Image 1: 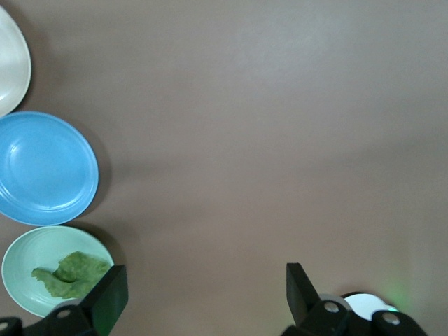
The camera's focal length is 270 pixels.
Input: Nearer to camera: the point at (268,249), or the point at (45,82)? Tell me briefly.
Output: The point at (45,82) sits closer.
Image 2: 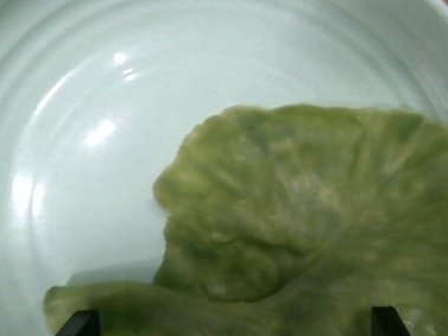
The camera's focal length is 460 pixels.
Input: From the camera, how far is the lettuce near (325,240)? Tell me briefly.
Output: Looks like 5.8 in.
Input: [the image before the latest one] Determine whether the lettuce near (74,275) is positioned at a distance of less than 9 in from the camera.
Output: No
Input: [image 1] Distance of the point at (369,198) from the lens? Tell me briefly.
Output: Its depth is about 21.5 in.
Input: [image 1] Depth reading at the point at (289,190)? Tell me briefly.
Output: 20.7 in from the camera.
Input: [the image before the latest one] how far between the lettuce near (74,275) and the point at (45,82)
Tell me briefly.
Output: Just about 14.0 in.
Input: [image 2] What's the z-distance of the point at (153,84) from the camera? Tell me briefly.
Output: Its depth is about 5.9 in.
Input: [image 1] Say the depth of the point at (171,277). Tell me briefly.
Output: Depth: 21.6 in.
